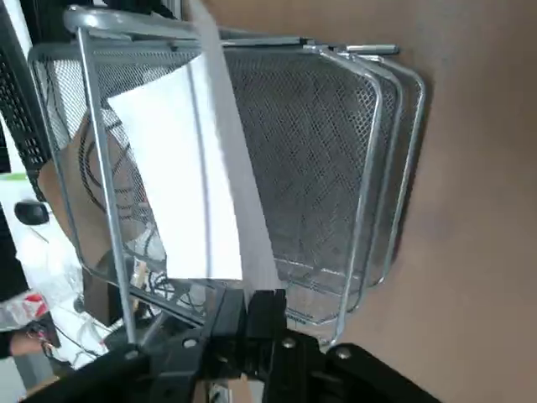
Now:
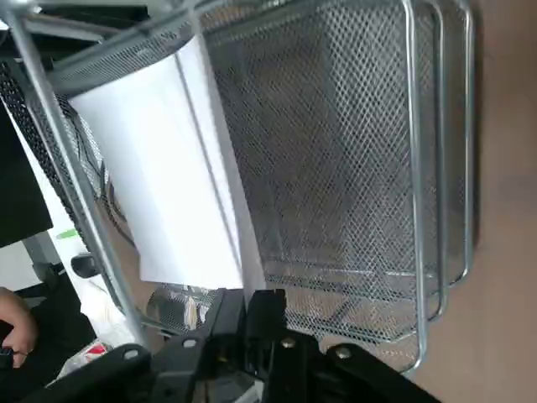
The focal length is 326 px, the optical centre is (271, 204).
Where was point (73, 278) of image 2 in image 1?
[11, 221]
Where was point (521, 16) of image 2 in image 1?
[458, 98]
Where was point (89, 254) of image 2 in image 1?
[37, 203]
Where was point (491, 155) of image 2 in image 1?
[418, 194]
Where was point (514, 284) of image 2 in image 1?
[414, 293]
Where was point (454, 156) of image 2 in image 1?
[391, 192]
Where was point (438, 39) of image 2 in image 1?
[396, 110]
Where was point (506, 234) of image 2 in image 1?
[416, 255]
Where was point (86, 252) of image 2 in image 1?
[33, 199]
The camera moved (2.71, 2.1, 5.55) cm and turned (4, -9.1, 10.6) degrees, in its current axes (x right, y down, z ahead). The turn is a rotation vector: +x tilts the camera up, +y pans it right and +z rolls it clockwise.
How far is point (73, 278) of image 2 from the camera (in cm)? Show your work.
Match in image 1: (11, 221)
Lens distortion: small
With the camera's turn undone = (11, 221) rotated by (-4, 9.1, -10.6) degrees = (93, 280)
Disparity in x = 93 − 73 = 20 px
Pixels from centre = 93 − 271 = -178 px
Depth = (focal length × move right − pixels from centre × move ahead) ÷ disparity = (326 × 2.71 − (-178) × 5.55) ÷ 20 = (883.46 − (-987.9)) ÷ 20 = 1871.36 ÷ 20 = 93.6 cm
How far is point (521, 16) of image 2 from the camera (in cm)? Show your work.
Match in image 1: (458, 98)
Lens distortion: small
With the camera's turn undone = (458, 98) rotated by (-4, 9.1, -10.6) degrees = (504, 73)
Disparity in y = 73 − 16 = 57 px
Pixels from centre = 73 − 204 = -131 px
Depth = (focal length × move down − pixels from centre × move ahead) ÷ disparity = (326 × 2.1 − (-131) × 5.55) ÷ 57 = (684.6 − (-727.05)) ÷ 57 = 1411.65 ÷ 57 = 24.8 cm
